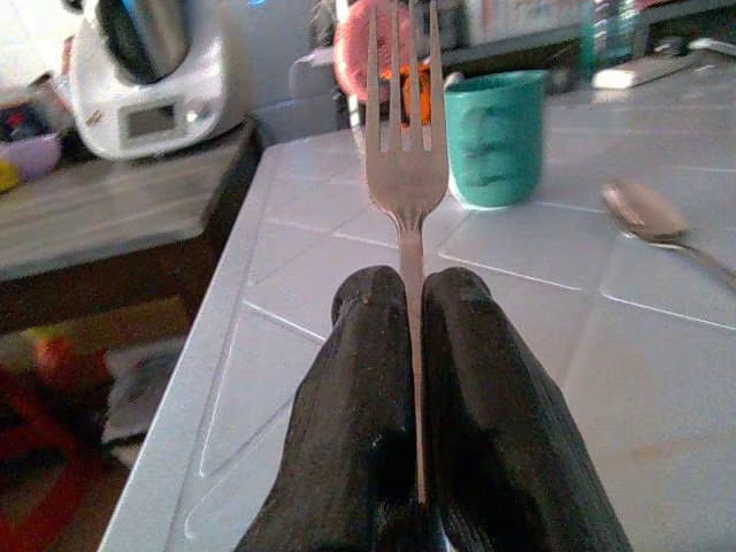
lens-to-point (451,521) distance (centimetres): 7
point (193,452) or point (546,250) nearer camera: point (193,452)
the teal cup located at (497,137) z distance from camera (centimetres): 32
true distance point (193,452) to the teal cup located at (497,137) (centimetres): 27
point (572,237) to point (366,317) depth separation (centimetres): 23
distance between point (319,40) and point (572,237) (centimetres): 76
deeper of point (319,40) and point (488,86): point (319,40)
